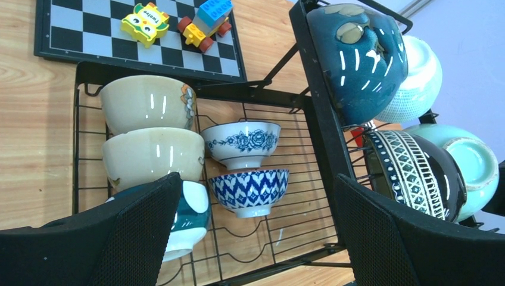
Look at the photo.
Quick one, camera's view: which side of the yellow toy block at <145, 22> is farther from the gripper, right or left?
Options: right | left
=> left
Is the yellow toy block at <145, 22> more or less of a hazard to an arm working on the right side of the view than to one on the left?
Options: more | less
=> less
